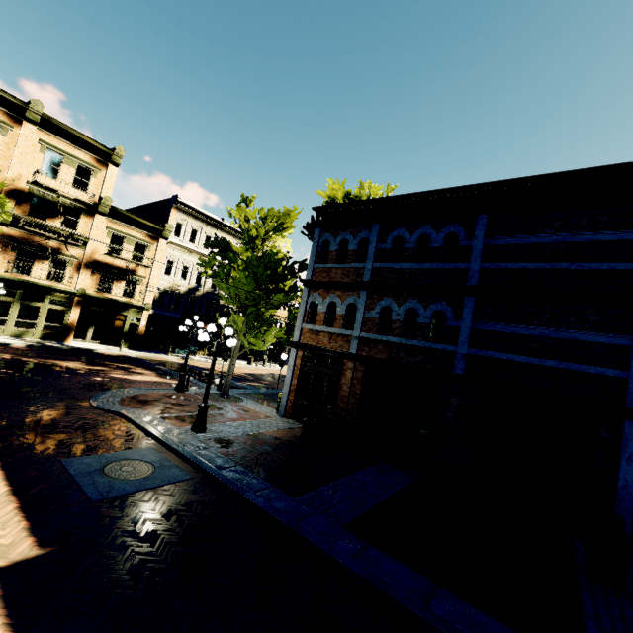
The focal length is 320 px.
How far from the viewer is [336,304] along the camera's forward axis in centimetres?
1345

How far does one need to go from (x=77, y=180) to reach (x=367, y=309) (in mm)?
24354

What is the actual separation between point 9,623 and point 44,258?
25.5 m

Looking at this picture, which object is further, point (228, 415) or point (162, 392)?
point (162, 392)

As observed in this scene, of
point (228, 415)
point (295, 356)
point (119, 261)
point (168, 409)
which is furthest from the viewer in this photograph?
point (119, 261)

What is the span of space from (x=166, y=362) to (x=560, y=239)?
24993 millimetres

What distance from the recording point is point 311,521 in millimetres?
6215

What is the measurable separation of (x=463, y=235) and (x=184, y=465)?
10972 millimetres

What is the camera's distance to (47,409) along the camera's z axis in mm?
9836

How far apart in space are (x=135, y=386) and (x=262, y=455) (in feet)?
30.2

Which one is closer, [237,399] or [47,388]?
[47,388]

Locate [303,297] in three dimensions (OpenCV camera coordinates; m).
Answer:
(-0.61, -0.88, 14.44)

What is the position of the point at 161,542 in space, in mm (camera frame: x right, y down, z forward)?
(-2474, 3612, 5059)

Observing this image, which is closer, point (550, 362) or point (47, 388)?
point (550, 362)

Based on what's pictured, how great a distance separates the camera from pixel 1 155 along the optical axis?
2002 centimetres

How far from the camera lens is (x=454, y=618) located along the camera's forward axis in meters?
4.48

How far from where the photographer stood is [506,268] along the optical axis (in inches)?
389

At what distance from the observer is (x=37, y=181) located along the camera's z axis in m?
20.4

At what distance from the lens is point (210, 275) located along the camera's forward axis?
15.5m

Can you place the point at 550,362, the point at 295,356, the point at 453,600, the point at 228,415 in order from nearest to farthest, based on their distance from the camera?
1. the point at 453,600
2. the point at 550,362
3. the point at 228,415
4. the point at 295,356

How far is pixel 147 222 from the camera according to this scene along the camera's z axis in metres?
26.7

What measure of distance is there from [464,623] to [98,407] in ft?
37.6

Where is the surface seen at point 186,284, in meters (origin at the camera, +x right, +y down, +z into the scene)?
(-12.84, -3.17, 31.23)
